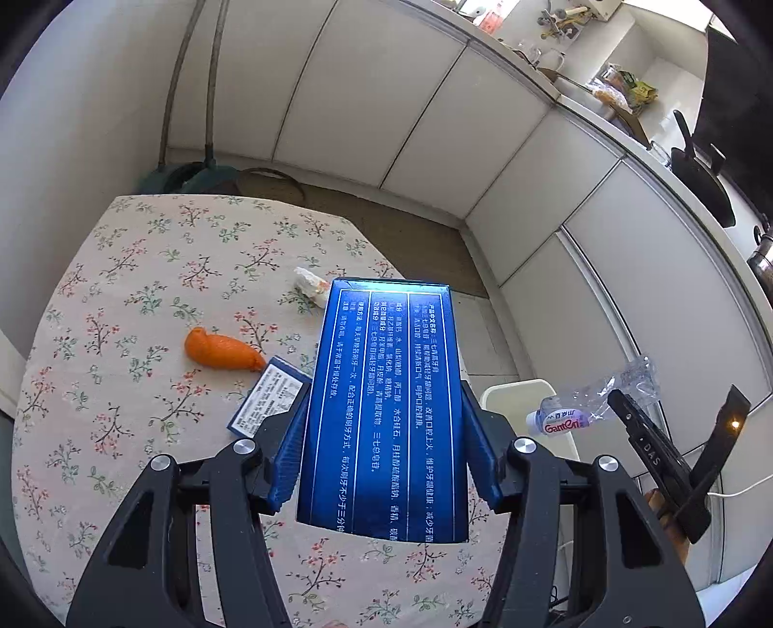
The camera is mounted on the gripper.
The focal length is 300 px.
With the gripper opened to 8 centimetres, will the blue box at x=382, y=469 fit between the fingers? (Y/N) Y
